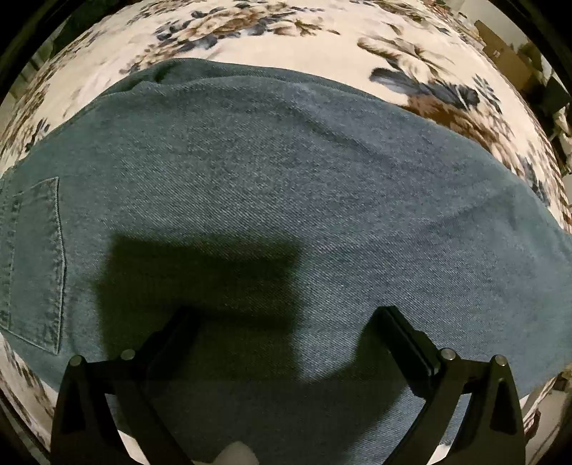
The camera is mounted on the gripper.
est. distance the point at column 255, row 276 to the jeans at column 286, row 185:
4.1 centimeters
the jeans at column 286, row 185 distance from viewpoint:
9.2 centimeters
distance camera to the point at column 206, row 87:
8.8 centimeters
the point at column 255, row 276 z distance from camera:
8.9 centimeters
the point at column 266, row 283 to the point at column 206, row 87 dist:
10.4 centimeters
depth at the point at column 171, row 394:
7.8 centimeters
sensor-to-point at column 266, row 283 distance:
8.9 centimeters
